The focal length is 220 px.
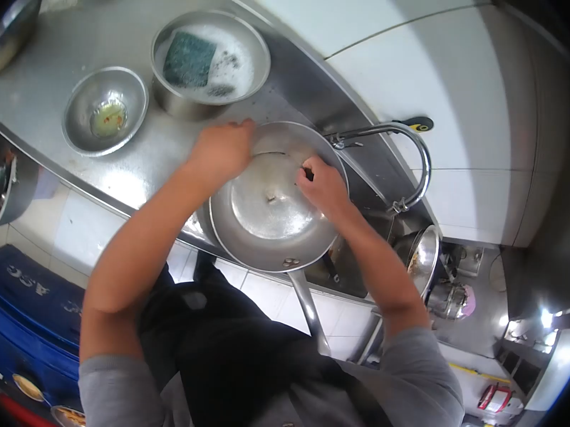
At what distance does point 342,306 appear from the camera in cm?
194.6

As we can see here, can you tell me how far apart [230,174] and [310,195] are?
17.9 cm

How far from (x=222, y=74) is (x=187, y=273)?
1.139m

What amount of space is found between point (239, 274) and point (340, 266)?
2.260 ft

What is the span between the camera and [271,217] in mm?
468

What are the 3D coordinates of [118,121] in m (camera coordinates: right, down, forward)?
(-0.286, -0.160, 0.272)

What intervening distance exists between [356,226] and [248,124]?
0.842 feet

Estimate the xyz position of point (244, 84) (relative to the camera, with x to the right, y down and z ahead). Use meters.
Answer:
(-0.068, -0.222, 0.327)

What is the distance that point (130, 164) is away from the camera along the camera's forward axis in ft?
0.983

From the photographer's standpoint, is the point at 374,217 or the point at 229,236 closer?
the point at 229,236

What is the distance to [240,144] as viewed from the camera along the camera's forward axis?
0.296m

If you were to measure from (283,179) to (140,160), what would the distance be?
0.973 feet

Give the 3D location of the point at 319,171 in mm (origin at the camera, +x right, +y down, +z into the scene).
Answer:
(66, -81, 413)

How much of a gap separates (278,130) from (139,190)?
0.968 feet

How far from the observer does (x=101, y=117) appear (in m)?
0.248

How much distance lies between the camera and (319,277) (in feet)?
2.867

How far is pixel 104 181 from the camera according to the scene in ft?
0.898

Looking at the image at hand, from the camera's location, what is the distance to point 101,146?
0.833 ft

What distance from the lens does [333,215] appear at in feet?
1.293
